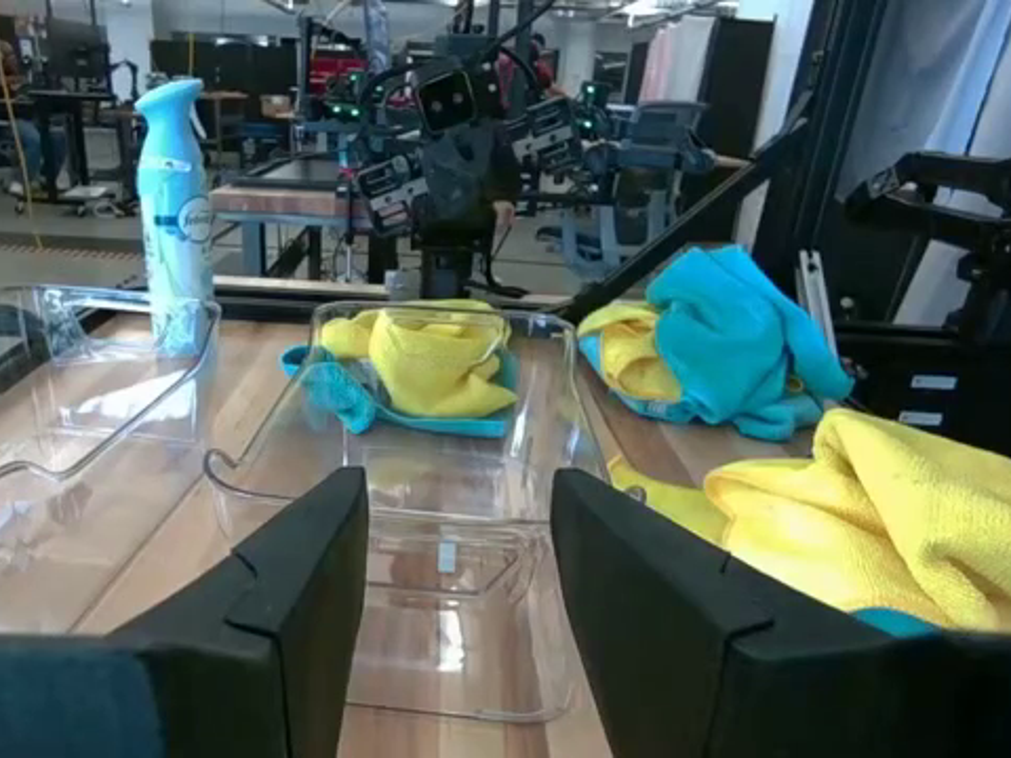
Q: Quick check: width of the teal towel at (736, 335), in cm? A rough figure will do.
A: 11
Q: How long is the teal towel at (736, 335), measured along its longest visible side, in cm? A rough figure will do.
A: 17
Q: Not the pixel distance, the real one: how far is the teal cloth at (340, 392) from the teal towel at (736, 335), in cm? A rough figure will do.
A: 31
